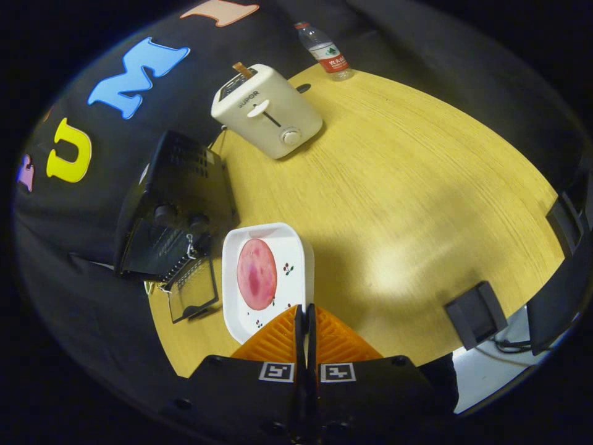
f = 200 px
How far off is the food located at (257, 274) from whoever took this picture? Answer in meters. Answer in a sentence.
I'd say 0.193 meters.

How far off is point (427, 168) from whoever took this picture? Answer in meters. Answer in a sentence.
I'd say 0.200 meters.

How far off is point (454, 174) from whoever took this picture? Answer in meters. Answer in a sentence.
I'd say 0.174 meters.

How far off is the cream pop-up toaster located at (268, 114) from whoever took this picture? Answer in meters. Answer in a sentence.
I'd say 0.254 meters.

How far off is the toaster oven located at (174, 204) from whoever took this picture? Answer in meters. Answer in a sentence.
I'd say 0.263 meters.

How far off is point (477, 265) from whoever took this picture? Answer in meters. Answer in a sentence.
I'd say 0.127 meters.

